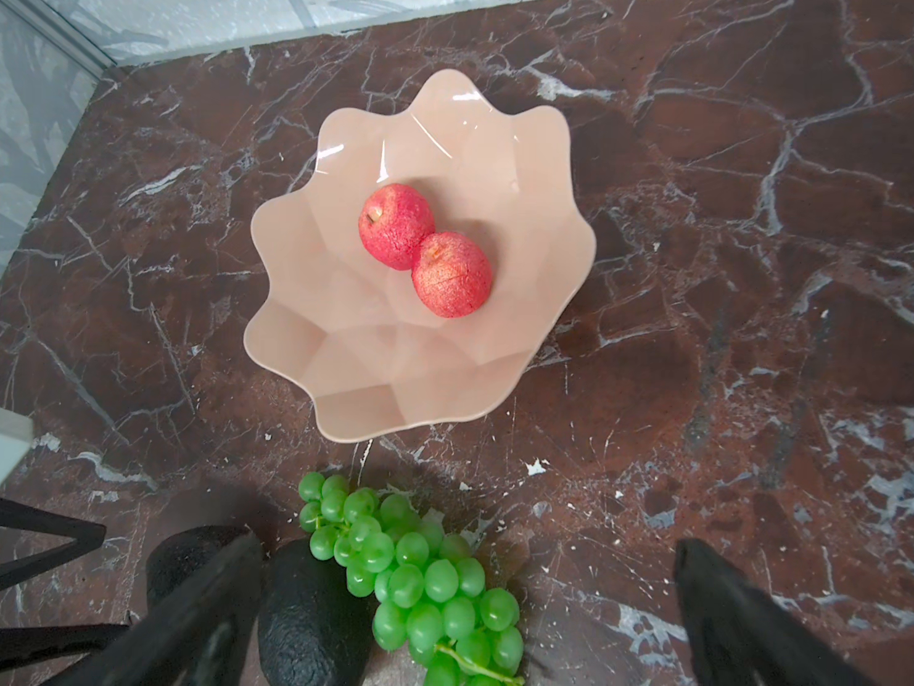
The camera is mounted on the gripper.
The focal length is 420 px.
**Suppose the dark avocado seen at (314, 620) gets bumped leftward in the photo. Does that move it toward the centre?**
No.

**Swinging the camera left or right would put the dark avocado farther from the centre of view. Which is it?**
Right.

**If the photo is revealed on screen with an upward wipe, which of the red apple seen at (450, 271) or the dark avocado shows up first?**
The dark avocado.

